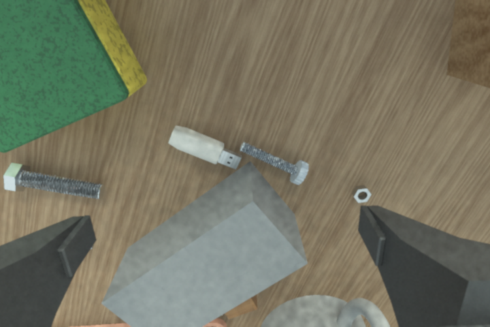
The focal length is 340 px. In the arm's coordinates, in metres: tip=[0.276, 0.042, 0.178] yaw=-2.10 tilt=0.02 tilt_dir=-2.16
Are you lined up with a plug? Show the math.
Plug: at (203, 147)
Spot straight below the gripper: (232, 134)
Error right in the picture ≈ -0.016 m
Error up in the picture ≈ -0.002 m
Picture right, in the arm's axes = (cos(yaw), sin(yaw)) = (cos(-2.10), sin(-2.10)) = (-0.505, -0.863)
Picture up, in the arm's axes = (-sin(yaw), cos(yaw)) = (0.863, -0.505)
Move = error right × picture right + error up × picture up = -0.016 × (-0.505, -0.863) + (-0.002) × (0.863, -0.505) = (0.006, 0.015) m
New position = tip + move = (0.276, 0.042) + (0.006, 0.015) = (0.282, 0.057) m
Length of the move = √(0.006² + 0.015²) = 0.016 m
Lined up (within 0.02 m)? 0.016 < 0.02, so yes
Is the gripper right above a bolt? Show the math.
Bolt: at (295, 169)
Spot straight below the gripper: (232, 134)
Error right in the picture ≈ 0.036 m
Error up in the picture ≈ -0.020 m
Picture right, in the arm's axes = (cos(yaw), sin(yaw)) = (cos(-2.10), sin(-2.10)) = (-0.505, -0.863)
Picture up, in the arm's axes = (-sin(yaw), cos(yaw)) = (0.863, -0.505)
Move = error right × picture right + error up × picture up = 0.036 × (-0.505, -0.863) + (-0.020) × (0.863, -0.505) = (-0.035, -0.021) m
New position = tip + move = (0.276, 0.042) + (-0.035, -0.021) = (0.241, 0.021) m
Length of the move = √((-0.035)² + (-0.021)²) = 0.041 m
Lined up (within 0.02 m)? 0.041 ≥ 0.02, so no
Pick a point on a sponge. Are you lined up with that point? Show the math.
Sponge: at (42, 66)
Spot straight below the gripper: (232, 134)
Error right in the picture ≈ -0.077 m
Error up in the picture ≈ 0.049 m
Picture right, in the arm's axes = (cos(yaw), sin(yaw)) = (cos(-2.10), sin(-2.10)) = (-0.505, -0.863)
Picture up, in the arm's axes = (-sin(yaw), cos(yaw)) = (0.863, -0.505)
Move = error right × picture right + error up × picture up = -0.077 × (-0.505, -0.863) + 0.049 × (0.863, -0.505) = (0.081, 0.042) m
New position = tip + move = (0.276, 0.042) + (0.081, 0.042) = (0.357, 0.084) m
Length of the move = √(0.081² + 0.042²) = 0.091 m
Lined up (within 0.02 m)? 0.091 ≥ 0.02, so no
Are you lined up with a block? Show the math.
Block: at (208, 256)
Spot straight below the gripper: (232, 134)
Error right in the picture ≈ -0.014 m
Error up in the picture ≈ -0.050 m
Picture right, in the arm's axes = (cos(yaw), sin(yaw)) = (cos(-2.10), sin(-2.10)) = (-0.505, -0.863)
Picture up, in the arm's axes = (-sin(yaw), cos(yaw)) = (0.863, -0.505)
Move = error right × picture right + error up × picture up = -0.014 × (-0.505, -0.863) + (-0.050) × (0.863, -0.505) = (-0.036, 0.037) m
New position = tip + move = (0.276, 0.042) + (-0.036, 0.037) = (0.240, 0.079) m
Length of the move = √((-0.036)² + 0.037²) = 0.052 m
Lined up (within 0.02 m)? 0.052 ≥ 0.02, so no
